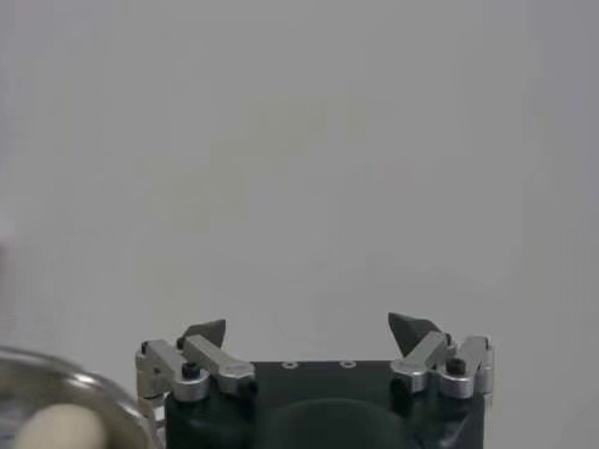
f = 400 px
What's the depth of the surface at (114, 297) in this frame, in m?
0.704 m.
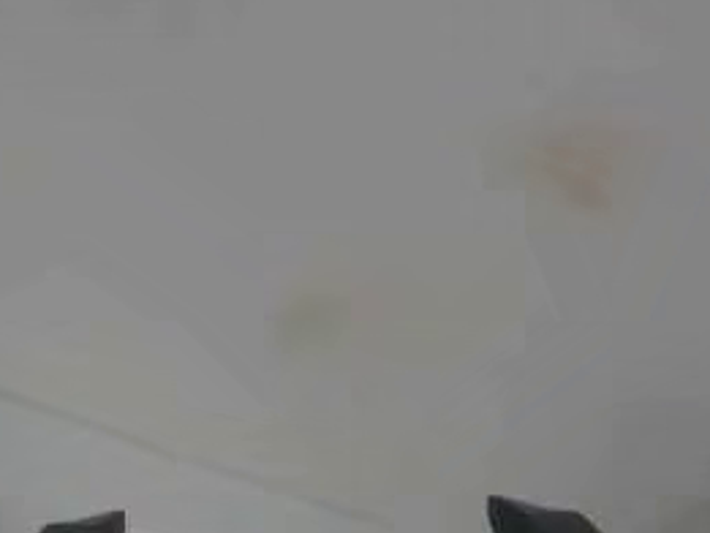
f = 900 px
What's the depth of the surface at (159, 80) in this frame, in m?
0.668 m.
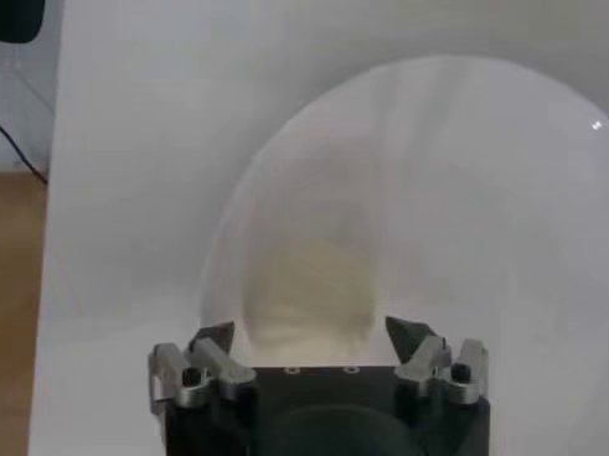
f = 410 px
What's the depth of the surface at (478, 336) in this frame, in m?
0.274 m.
